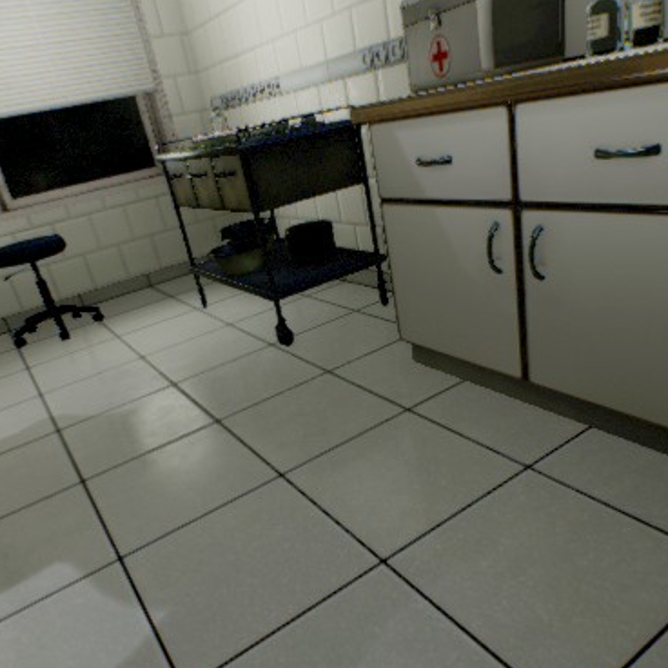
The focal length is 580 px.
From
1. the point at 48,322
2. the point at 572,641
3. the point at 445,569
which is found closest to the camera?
the point at 572,641

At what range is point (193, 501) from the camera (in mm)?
1682

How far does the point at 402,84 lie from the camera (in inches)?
103

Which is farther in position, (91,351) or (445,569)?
(91,351)

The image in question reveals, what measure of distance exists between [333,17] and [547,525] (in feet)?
8.26

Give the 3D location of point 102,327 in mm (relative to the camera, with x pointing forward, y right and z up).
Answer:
(3598, -1445, 26)

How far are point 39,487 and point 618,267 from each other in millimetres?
1878

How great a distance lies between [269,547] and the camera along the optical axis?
1.44 metres

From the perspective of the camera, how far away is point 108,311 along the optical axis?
3.95 metres

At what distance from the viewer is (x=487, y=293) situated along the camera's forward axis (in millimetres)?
1795

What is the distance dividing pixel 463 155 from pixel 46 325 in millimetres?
3224

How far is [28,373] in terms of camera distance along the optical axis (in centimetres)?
305

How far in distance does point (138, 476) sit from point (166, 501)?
0.22m

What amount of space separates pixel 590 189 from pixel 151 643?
4.70 feet

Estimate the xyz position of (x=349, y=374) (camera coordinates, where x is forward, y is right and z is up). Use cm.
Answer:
(231, 6, -17)

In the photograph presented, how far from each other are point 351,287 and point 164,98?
204 cm

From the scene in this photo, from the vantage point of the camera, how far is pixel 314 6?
2.95 meters

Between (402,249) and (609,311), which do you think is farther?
(402,249)

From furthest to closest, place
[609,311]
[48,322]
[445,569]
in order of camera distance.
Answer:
[48,322] → [609,311] → [445,569]

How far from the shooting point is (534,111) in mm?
1459

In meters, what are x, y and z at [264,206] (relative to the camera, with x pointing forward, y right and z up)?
(2.53, -0.30, 0.54)

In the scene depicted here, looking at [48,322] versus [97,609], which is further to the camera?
[48,322]

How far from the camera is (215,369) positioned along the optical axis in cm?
262
